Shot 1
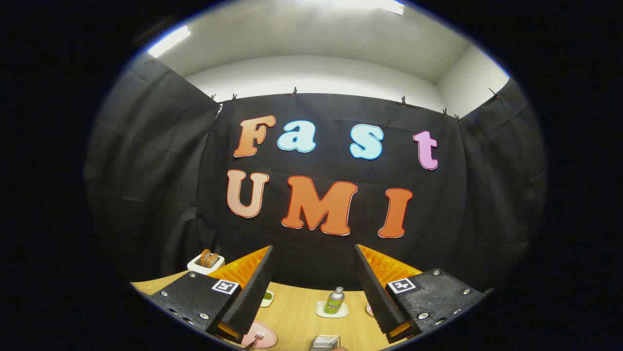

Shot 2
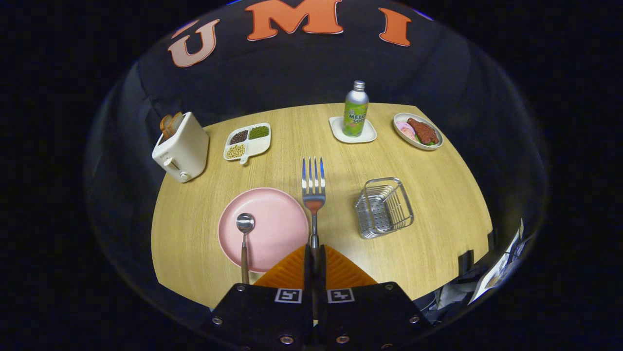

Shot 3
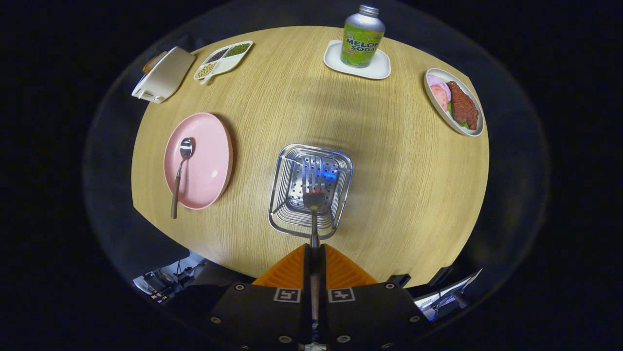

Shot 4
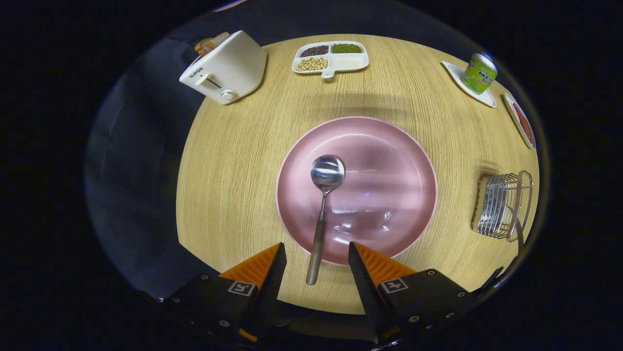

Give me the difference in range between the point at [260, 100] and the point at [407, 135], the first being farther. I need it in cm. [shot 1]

20.9 cm.

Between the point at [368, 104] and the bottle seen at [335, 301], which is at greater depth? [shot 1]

The point at [368, 104].

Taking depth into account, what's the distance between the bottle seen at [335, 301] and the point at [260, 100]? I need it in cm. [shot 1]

142.6 cm.

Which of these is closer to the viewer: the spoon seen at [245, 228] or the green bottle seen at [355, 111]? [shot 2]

The spoon.

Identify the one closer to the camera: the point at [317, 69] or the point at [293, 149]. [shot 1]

The point at [293, 149].

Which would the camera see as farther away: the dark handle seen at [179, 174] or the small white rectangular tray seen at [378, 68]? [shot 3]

The dark handle.

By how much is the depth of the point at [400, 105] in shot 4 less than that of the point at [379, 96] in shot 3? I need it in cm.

3.2 cm.

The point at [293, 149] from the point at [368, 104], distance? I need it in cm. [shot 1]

60.9 cm.

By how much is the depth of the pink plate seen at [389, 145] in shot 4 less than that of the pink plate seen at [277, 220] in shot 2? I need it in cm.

13.0 cm.

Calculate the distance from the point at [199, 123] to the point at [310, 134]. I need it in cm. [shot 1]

85.5 cm.

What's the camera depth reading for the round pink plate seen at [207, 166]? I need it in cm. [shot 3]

25.8 cm.

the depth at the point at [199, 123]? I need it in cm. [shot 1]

87.9 cm.

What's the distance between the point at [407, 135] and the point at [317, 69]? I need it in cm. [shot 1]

107.8 cm.

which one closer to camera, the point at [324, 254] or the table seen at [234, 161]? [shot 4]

The point at [324, 254].

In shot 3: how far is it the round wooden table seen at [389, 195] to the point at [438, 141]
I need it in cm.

16.1 cm.

